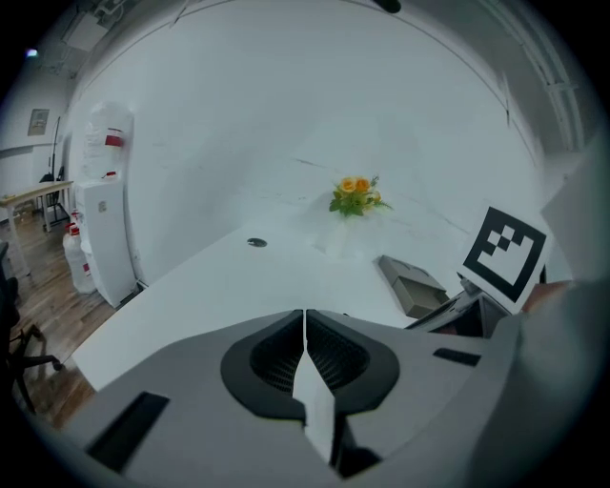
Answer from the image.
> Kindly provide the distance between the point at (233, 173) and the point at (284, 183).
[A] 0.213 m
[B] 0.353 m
A
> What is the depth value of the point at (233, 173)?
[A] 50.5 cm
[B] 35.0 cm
A
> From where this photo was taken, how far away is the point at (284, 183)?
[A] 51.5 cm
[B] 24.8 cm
A
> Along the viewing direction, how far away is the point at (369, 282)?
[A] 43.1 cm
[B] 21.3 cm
A
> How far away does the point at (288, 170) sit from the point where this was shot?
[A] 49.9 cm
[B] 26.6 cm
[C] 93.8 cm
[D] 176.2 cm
A
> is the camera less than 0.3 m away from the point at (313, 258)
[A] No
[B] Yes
A
